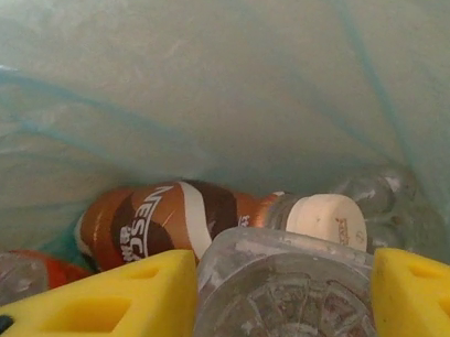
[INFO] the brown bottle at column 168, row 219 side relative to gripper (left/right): Left.
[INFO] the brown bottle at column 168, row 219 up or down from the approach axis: Down.
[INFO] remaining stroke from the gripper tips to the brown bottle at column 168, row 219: 8.0 cm.
